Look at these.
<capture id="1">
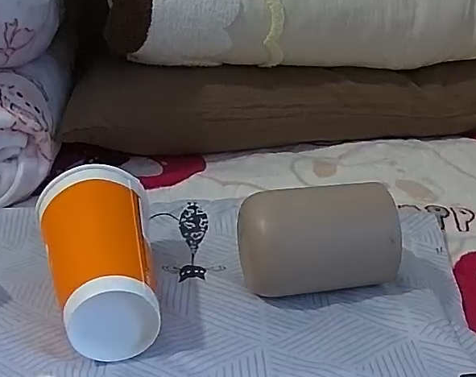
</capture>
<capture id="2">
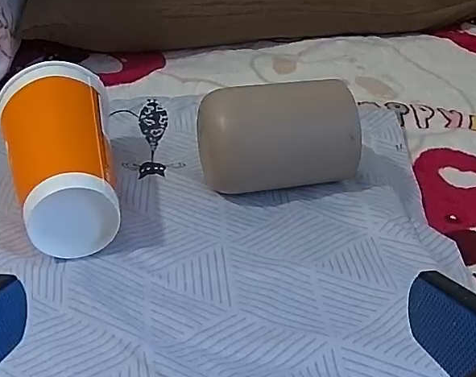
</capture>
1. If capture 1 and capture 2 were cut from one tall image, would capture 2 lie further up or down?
down
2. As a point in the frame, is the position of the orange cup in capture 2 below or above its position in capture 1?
above
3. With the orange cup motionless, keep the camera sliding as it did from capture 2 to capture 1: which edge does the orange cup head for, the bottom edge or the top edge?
the bottom edge
